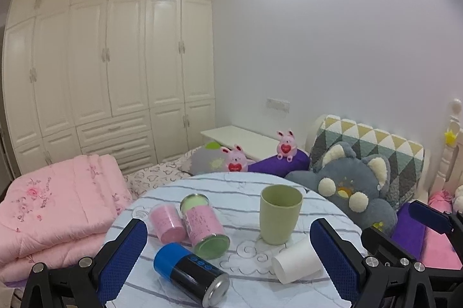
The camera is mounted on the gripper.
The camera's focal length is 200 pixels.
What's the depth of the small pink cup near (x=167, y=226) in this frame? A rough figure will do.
about 0.34 m
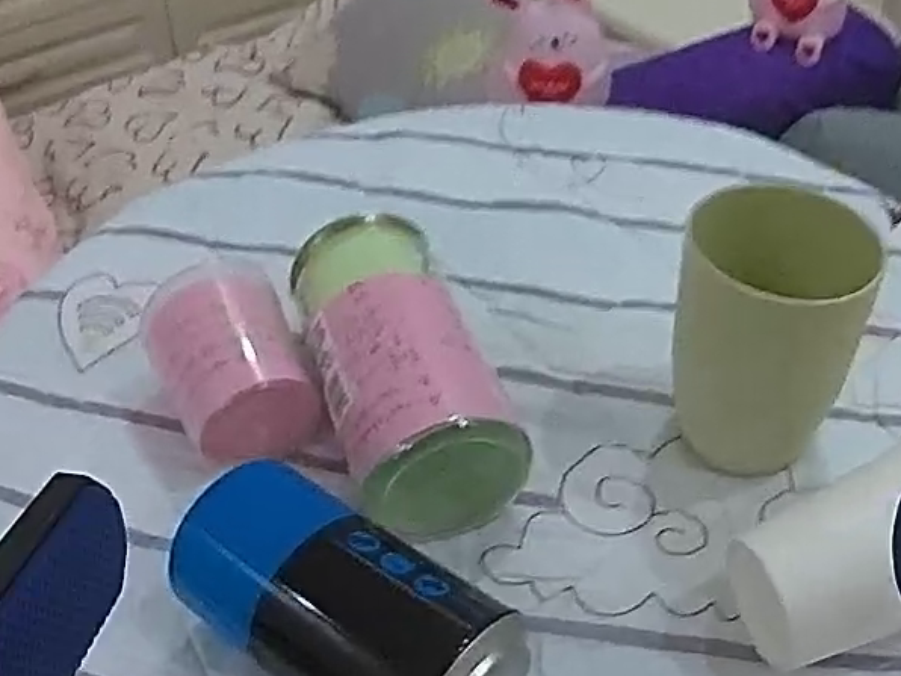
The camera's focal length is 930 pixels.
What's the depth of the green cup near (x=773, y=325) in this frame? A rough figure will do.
about 0.31 m
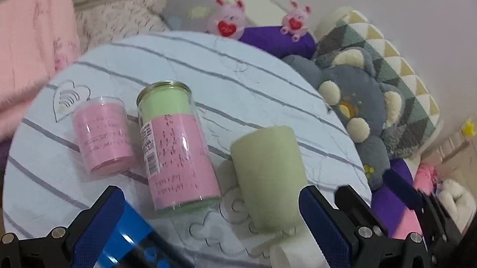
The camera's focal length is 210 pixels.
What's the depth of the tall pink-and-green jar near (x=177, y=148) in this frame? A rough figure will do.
about 0.18 m
